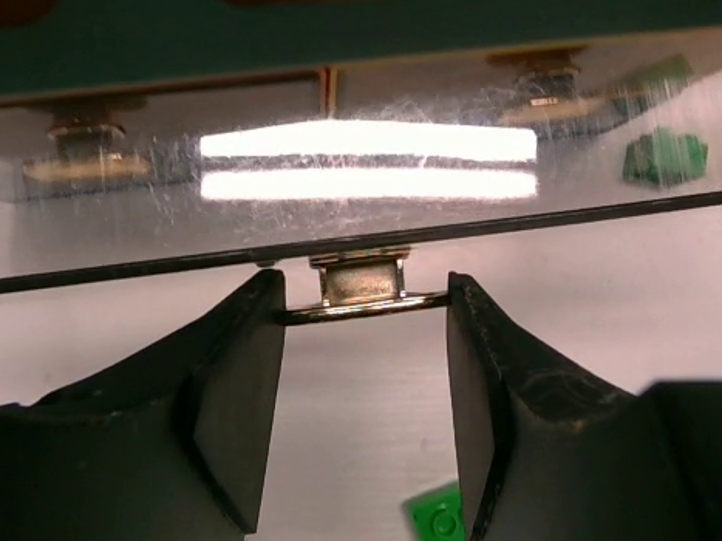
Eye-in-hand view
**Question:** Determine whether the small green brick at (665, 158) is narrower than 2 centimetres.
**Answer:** No.

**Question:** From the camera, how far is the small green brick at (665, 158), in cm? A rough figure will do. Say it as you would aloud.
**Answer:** Thirty-six centimetres.

